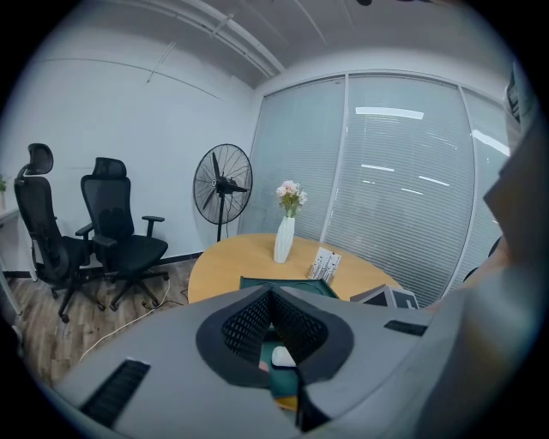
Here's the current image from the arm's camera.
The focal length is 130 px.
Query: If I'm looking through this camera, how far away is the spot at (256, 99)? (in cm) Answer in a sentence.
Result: The depth is 146.4 cm.
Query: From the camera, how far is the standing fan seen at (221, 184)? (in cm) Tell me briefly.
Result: 116.4 cm from the camera.
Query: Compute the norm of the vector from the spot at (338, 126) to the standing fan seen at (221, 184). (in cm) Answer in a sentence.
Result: It comes to 118.0 cm.
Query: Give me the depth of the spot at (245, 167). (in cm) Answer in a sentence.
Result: It's 114.4 cm away.
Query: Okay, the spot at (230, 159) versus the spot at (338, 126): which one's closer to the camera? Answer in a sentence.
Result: The spot at (338, 126) is closer to the camera.
